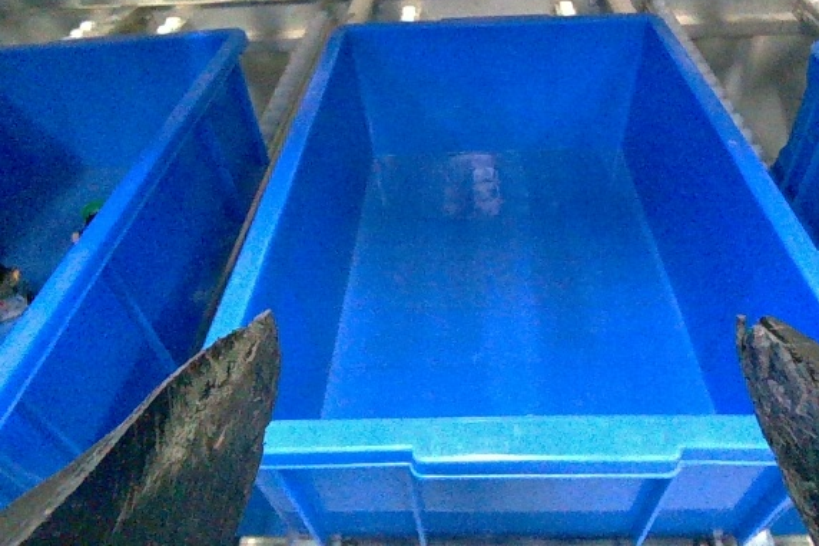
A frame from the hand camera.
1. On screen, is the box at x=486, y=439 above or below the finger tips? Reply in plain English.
The box at x=486, y=439 appears below the finger tips in the 2D image.
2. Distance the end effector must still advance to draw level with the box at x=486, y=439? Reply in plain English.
The box at x=486, y=439 lies ahead of the gripper tips, along the gripper axis, by 9.3 cm.
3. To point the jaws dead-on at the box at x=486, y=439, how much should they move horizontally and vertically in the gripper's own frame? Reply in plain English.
The sideways and vertical offset from the gripper's axis to the box at x=486, y=439 is 0.4 cm right and 14.7 cm down.
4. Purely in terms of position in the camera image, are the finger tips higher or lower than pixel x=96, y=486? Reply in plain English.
In the camera image, the finger tips appear higher than pixel x=96, y=486.
